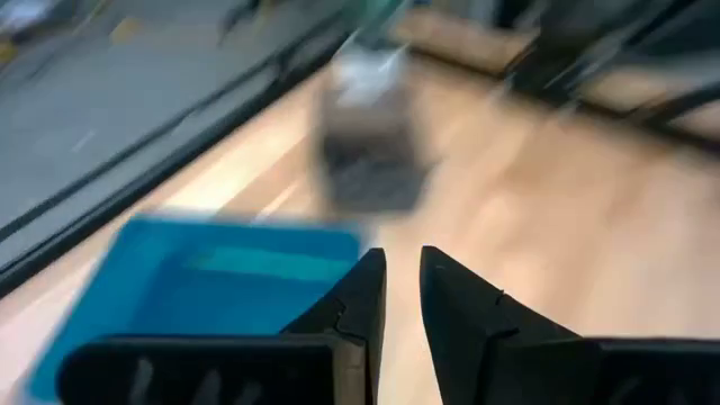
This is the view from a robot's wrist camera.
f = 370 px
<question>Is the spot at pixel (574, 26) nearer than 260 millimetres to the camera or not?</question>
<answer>no</answer>
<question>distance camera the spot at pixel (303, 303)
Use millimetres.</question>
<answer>382 millimetres</answer>
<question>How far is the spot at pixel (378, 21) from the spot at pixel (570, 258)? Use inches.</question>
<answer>16.2 inches</answer>
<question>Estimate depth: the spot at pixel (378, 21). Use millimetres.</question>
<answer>532 millimetres</answer>
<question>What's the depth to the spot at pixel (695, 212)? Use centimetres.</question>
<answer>44.9 centimetres</answer>
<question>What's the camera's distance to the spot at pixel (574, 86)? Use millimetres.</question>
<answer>576 millimetres</answer>
